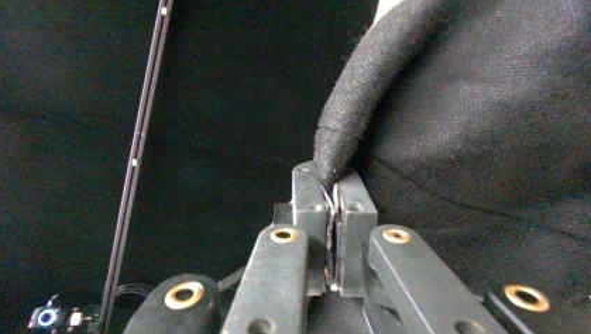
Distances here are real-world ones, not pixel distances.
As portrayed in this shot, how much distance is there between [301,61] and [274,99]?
0.193 metres

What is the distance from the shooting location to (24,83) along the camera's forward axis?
3.171 feet

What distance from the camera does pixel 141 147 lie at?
43.53 inches

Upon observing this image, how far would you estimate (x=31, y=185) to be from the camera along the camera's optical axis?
1.044 meters

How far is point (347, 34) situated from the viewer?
4.286ft

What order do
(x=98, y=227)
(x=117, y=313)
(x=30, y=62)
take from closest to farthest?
(x=30, y=62) < (x=98, y=227) < (x=117, y=313)

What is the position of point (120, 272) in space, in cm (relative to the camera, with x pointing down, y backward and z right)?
(43.3, -124.5, -71.4)

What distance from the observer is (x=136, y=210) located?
1198mm

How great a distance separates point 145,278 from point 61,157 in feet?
1.930

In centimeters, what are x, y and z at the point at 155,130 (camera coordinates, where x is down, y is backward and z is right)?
(-13.8, -114.8, -52.4)

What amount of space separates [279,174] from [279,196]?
0.108 meters

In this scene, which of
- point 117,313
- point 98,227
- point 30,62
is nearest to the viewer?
point 30,62

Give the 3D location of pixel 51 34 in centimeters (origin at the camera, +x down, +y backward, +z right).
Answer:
(-41.8, -95.9, -76.8)

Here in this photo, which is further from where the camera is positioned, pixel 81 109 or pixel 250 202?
pixel 250 202

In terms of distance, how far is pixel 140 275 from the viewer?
1281 millimetres

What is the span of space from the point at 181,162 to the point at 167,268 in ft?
1.560

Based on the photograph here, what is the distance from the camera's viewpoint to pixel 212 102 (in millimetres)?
1196

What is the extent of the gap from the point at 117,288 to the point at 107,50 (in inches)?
35.67

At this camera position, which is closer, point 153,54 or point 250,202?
point 153,54

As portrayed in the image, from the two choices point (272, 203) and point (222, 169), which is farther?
point (272, 203)

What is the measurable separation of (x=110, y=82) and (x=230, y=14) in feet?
1.603

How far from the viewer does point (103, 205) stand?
44.85 inches

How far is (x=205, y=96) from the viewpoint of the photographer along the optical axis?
118.0cm
